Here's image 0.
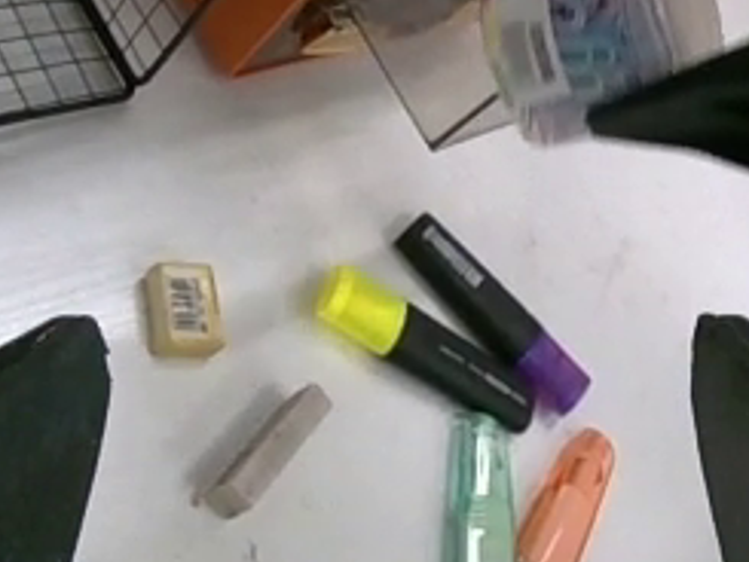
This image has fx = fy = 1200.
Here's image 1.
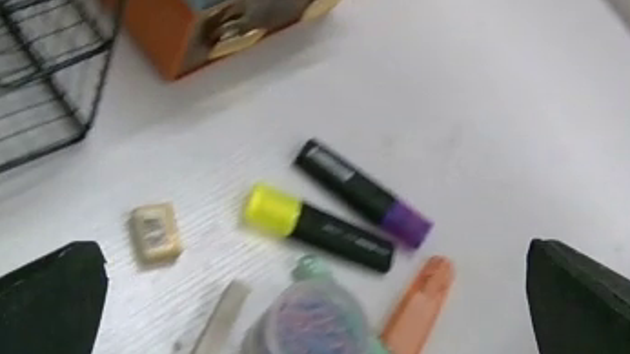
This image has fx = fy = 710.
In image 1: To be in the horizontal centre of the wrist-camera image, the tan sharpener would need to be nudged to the right.
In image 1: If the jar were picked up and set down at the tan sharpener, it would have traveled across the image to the left.
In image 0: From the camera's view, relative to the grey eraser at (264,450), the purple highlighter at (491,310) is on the right.
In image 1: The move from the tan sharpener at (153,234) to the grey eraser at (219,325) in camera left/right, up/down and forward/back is 4.0 cm to the right, 5.2 cm down and 0.7 cm back.
